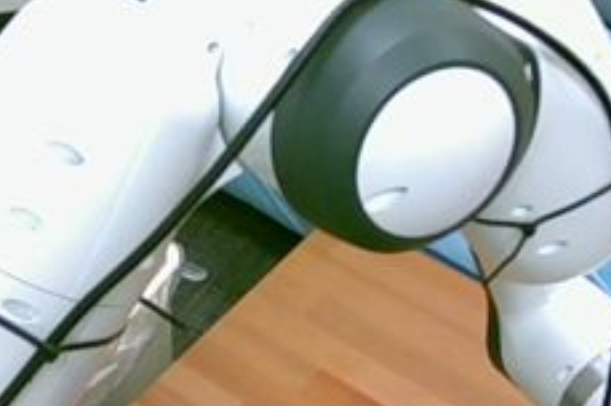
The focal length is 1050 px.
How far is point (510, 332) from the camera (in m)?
0.75
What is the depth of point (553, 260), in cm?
53.4
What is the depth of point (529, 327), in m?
0.74
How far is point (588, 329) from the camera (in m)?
0.72
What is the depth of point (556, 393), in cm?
71.6
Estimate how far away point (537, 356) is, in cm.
73.2
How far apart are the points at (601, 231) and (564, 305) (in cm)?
22.4
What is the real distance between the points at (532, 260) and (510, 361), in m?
0.23
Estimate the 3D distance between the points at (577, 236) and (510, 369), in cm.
25.6
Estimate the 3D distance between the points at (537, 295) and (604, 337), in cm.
5.4
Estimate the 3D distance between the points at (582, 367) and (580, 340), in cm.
2.1
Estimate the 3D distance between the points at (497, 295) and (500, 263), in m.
0.17
